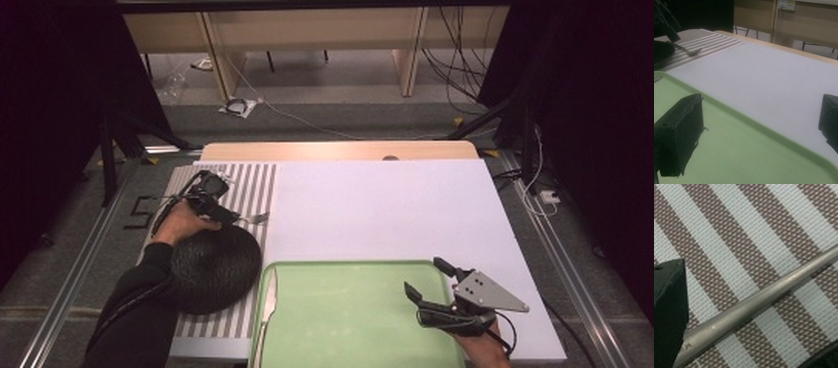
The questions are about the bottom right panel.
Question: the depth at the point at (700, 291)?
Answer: 15.3 cm

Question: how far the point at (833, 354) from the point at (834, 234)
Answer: 5.6 cm

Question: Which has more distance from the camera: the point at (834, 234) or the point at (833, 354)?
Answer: the point at (834, 234)

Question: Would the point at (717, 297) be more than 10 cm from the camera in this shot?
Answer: yes

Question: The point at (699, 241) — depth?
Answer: 15.5 cm

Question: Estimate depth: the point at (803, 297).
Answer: 14.0 cm

